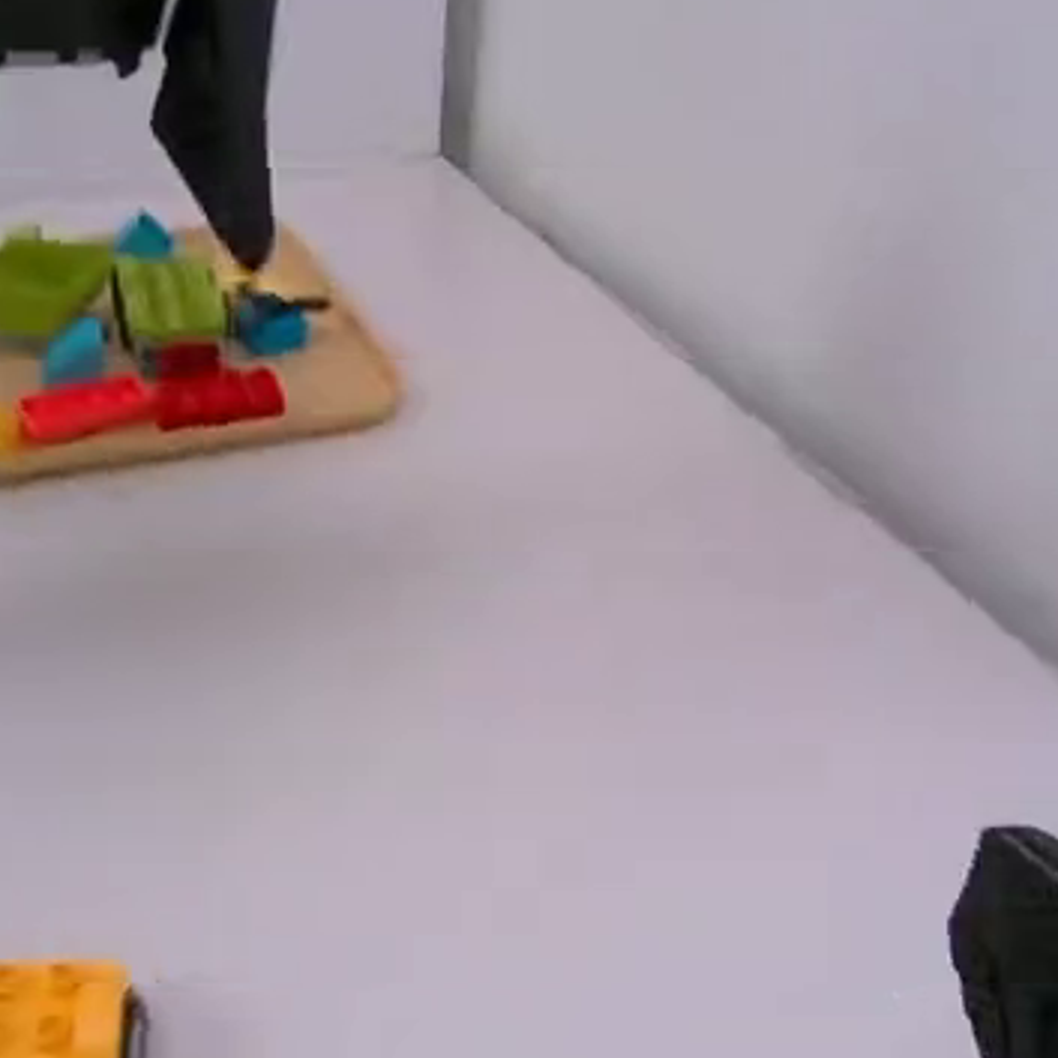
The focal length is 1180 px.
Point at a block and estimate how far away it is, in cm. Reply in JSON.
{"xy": [67, 412], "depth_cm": 59.0}
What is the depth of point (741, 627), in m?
0.494
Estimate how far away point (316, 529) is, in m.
0.540
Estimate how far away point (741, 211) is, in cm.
66.9
